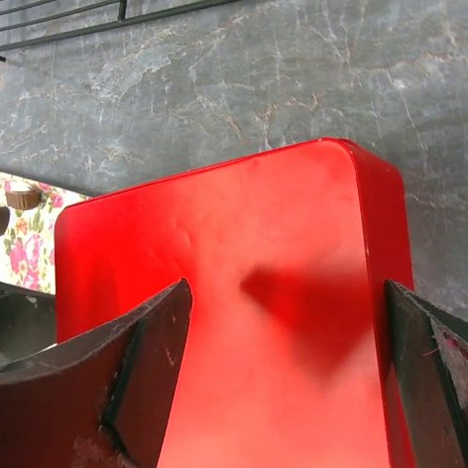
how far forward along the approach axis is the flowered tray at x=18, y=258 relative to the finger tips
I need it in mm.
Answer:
156
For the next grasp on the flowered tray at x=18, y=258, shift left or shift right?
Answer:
left
